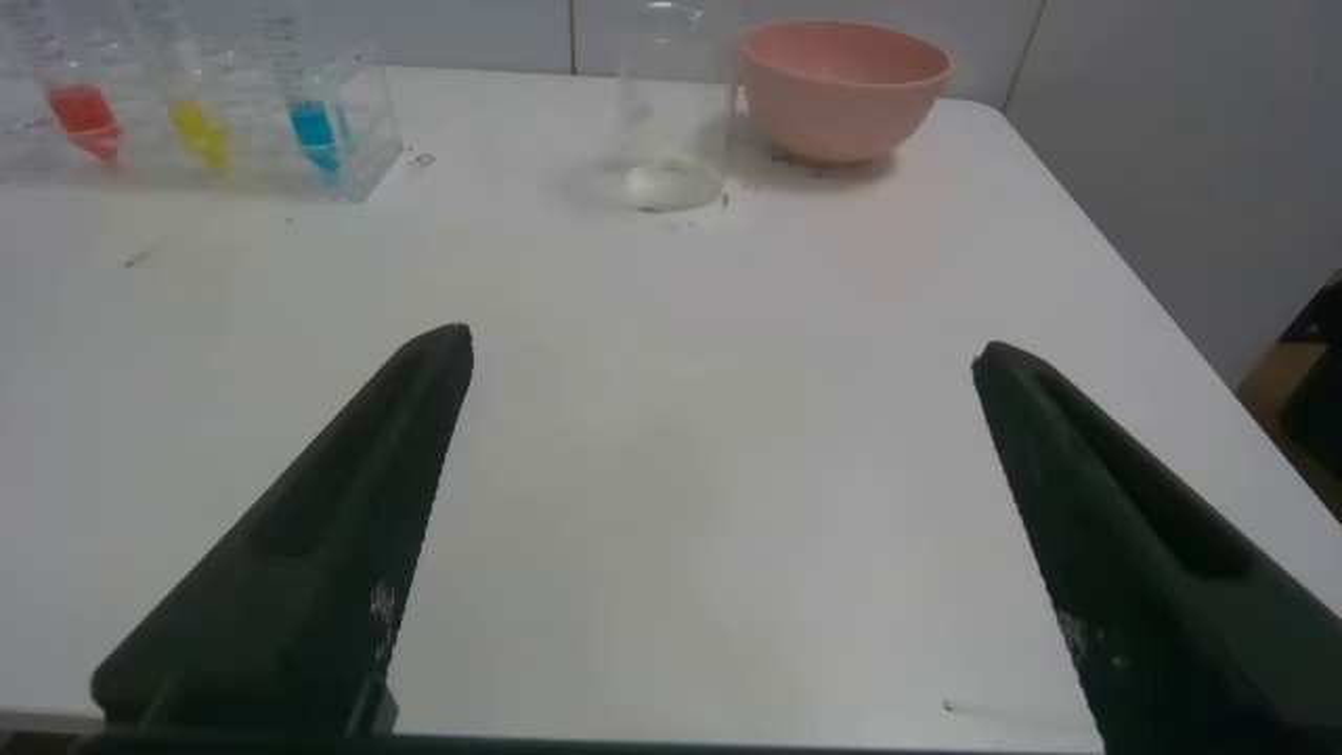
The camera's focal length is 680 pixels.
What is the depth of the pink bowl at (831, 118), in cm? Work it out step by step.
Real size ≈ 12.6 cm
Opposite edges: (745, 92), (938, 92)
Apparent size = 938 - 745 = 193 px
Distance from the camera = focal length × real size / apparent size = 680 × 12.6 / 193 = 44.4 cm
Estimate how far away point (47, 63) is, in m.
0.39
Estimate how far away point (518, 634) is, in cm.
22.7
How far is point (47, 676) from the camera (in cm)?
21.1
